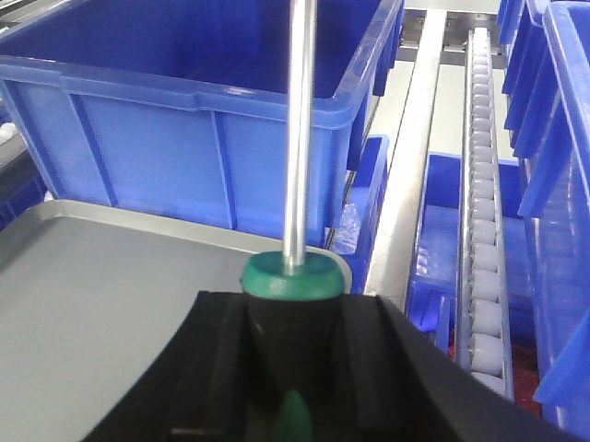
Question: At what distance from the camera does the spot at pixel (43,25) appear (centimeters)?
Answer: 46.6

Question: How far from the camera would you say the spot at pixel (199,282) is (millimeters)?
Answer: 415

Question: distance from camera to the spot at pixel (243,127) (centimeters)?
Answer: 37.0

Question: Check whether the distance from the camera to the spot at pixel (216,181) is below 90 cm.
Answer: Yes.

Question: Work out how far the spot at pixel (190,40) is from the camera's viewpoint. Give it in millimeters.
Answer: 753

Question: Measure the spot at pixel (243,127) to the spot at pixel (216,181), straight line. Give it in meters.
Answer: 0.074

